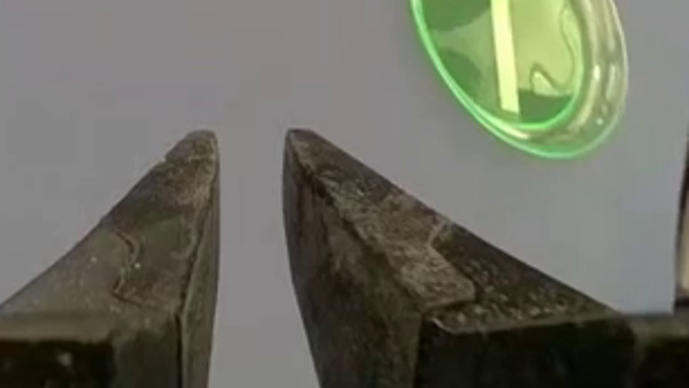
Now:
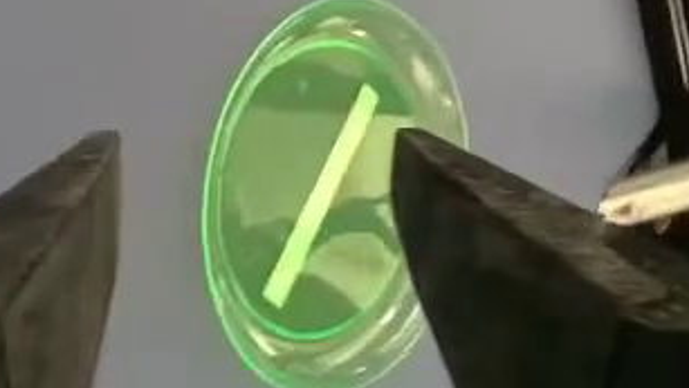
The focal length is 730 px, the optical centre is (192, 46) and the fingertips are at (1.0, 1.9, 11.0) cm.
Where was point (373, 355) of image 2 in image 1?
[604, 103]
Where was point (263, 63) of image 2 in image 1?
out of view
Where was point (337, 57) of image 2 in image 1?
out of view
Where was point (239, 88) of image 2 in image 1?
out of view
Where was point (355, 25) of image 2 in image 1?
out of view
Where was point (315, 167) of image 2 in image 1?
[487, 12]
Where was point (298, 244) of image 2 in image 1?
[506, 69]
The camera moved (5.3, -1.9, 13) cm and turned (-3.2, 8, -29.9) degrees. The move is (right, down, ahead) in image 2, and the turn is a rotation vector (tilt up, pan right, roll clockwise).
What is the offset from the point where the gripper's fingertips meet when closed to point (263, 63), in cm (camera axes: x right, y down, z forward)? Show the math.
Same point in image 1: out of view, so can't triangulate
Depth ≈ 26.9 cm
Right of the camera = (x - centre x) · depth / focal length = (263 - 192) · 26.9 / 730 = 2.6 cm
Down from the camera = (y - centre y) · depth / focal length = (63 - 46) · 26.9 / 730 = 0.6 cm
From the fingertips = (right, down, depth) - fingertips = (2.6, 0.6, 26.9) - (1.0, 1.9, 11.0) = (1.6, -1.3, 15.9) cm
Is that point where the fingertips would close? no
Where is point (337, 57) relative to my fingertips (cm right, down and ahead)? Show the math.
Same point in image 1: out of view, so can't triangulate
Depth ≈ 29.3 cm
Right of the camera = (x - centre x) · depth / focal length = (337 - 192) · 29.3 / 730 = 5.8 cm
Down from the camera = (y - centre y) · depth / focal length = (57 - 46) · 29.3 / 730 = 0.4 cm
From the fingertips = (right, down, depth) - fingertips = (5.8, 0.4, 29.3) - (1.0, 1.9, 11.0) = (4.8, -1.5, 18.3) cm
Is that point where the fingertips would close? no
